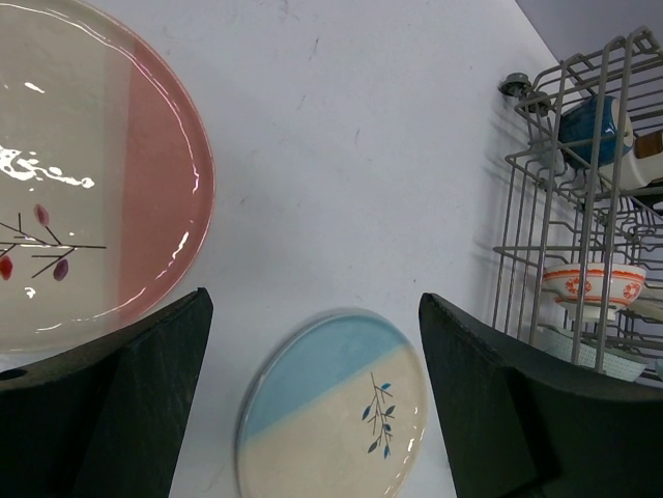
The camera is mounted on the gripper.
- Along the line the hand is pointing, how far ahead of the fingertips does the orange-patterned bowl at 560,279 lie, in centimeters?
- Still 20.6 centimeters.
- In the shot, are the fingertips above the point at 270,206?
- No.
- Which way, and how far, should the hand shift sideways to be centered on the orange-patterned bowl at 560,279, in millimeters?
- 282 millimeters right.
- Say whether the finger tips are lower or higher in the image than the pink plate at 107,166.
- In the image, the finger tips appear lower than the pink plate at 107,166.
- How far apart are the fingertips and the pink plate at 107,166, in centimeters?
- Estimated at 18.7 centimeters.
